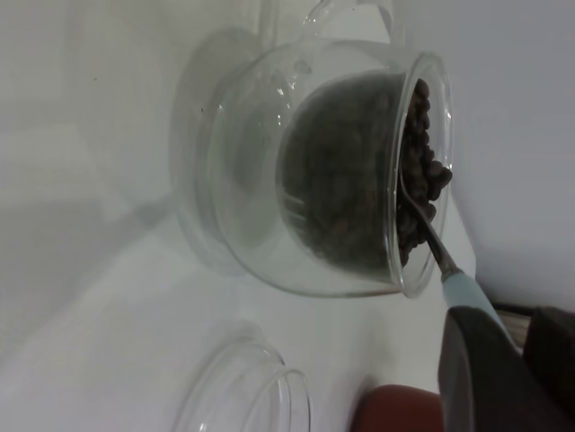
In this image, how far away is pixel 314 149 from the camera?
0.19 m

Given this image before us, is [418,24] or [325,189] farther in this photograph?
[418,24]

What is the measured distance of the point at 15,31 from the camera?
13.4 cm

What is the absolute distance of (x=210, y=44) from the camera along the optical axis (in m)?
0.21

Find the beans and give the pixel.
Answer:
(418, 181)

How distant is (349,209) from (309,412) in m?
0.18

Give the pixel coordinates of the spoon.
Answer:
(465, 292)

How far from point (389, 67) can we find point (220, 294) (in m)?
0.11

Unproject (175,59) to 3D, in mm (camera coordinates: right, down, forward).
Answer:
(-40, -56, 189)

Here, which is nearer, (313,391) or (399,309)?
(313,391)

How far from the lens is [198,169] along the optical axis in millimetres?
204

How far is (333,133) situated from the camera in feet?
0.60

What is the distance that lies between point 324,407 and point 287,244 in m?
0.12

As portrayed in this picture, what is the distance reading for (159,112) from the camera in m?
0.18

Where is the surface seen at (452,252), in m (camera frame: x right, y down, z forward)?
(0.209, 0.039, 0.726)

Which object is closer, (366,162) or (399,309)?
(366,162)

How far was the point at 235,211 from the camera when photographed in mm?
229

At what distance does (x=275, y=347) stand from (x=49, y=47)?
0.18 m

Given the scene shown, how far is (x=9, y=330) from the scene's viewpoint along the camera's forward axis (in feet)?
0.46
